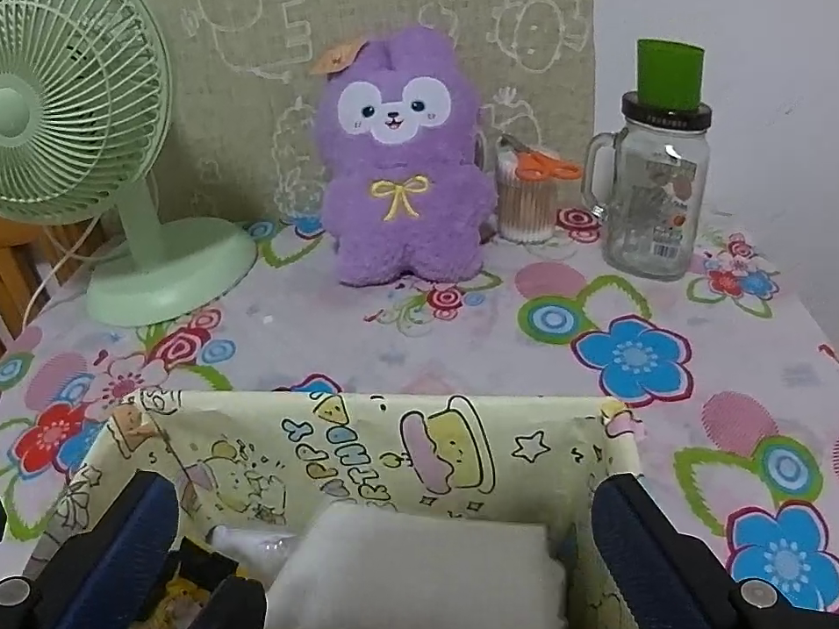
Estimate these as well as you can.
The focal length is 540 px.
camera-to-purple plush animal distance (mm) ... 396
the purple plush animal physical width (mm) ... 119
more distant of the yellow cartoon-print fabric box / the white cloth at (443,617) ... yellow cartoon-print fabric box
